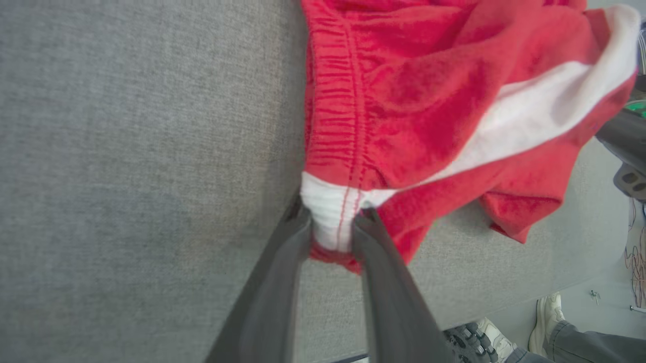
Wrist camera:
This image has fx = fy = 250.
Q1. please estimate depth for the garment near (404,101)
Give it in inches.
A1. Somewhere near 4.2 inches.

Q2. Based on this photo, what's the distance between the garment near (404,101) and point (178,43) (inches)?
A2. About 3.7 inches.

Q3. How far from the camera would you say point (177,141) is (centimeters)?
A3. 9.2 centimeters, roughly.

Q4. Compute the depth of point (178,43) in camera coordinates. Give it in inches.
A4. Roughly 3.6 inches from the viewpoint.

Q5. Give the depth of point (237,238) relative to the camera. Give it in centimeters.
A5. About 10.4 centimeters from the camera.

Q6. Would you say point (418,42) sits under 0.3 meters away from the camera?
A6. yep

